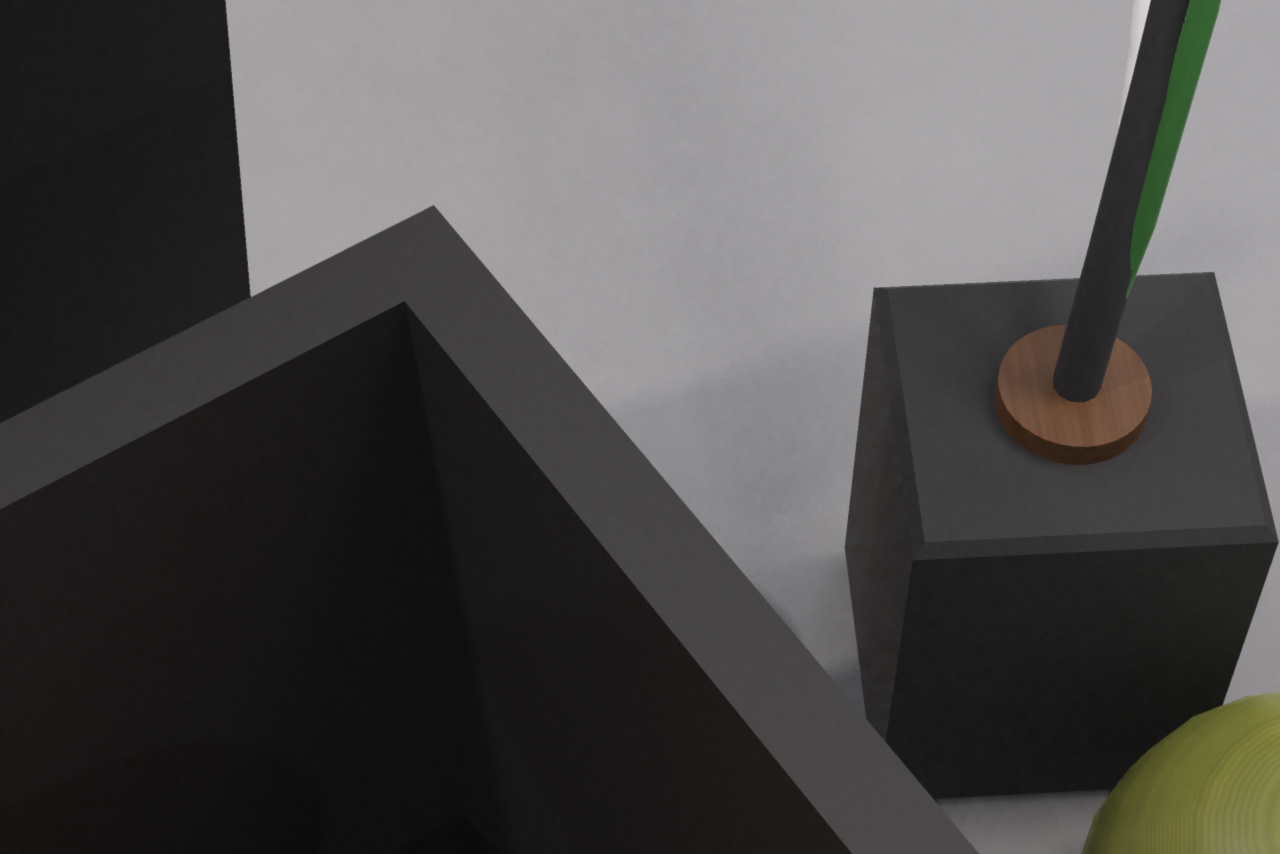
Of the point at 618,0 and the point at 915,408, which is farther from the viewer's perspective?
the point at 618,0

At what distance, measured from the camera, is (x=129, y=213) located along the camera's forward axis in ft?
1.33

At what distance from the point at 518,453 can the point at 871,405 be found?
0.485 feet

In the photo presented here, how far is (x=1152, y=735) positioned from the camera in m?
0.48

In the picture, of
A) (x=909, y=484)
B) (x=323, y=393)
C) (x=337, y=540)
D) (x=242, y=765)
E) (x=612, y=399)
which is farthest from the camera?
(x=612, y=399)

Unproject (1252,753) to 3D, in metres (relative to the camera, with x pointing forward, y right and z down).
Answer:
(0.420, 0.095, 0.050)

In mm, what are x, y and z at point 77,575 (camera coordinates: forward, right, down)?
(345, -71, 19)

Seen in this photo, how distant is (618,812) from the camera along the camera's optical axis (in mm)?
372

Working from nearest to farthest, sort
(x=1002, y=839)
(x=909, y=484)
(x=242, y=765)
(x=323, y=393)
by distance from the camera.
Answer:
(x=323, y=393) → (x=242, y=765) → (x=909, y=484) → (x=1002, y=839)

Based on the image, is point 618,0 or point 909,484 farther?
point 618,0

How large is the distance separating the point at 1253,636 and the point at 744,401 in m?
0.11

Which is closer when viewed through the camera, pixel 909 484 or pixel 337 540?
pixel 337 540

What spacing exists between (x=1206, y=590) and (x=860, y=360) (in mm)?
129

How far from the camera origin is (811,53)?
0.60 m

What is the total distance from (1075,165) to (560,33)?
118 mm

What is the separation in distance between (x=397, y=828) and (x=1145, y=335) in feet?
0.48

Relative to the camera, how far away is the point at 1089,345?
42.7cm

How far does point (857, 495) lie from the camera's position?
499mm

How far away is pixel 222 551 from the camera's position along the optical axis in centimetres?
36.0

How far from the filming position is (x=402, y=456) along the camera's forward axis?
1.213ft

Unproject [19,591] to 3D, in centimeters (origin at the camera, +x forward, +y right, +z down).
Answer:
(34.0, -7.8, 2.1)

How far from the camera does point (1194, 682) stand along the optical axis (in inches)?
18.28

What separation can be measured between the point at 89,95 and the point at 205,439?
0.212 feet
